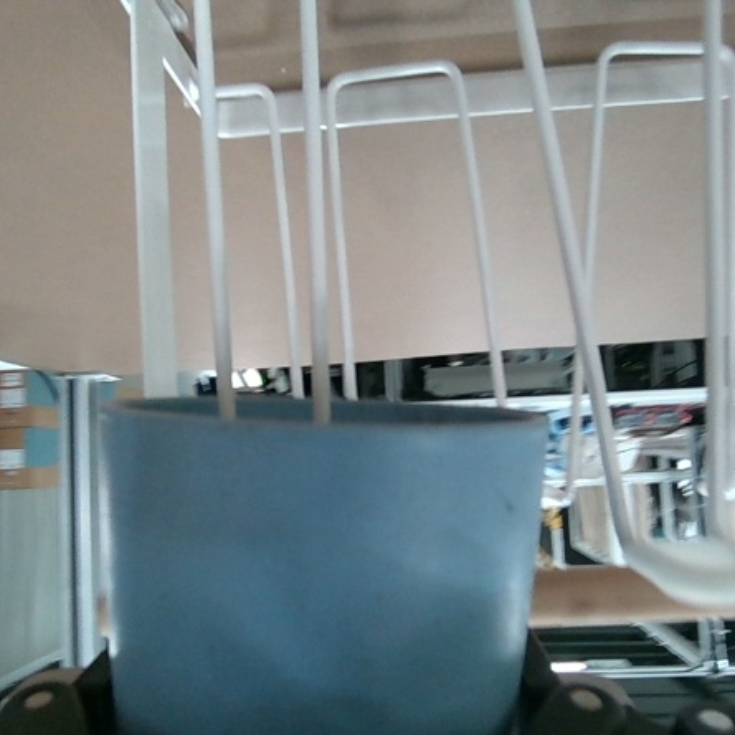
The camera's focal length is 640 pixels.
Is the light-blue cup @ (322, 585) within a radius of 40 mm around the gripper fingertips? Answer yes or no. no
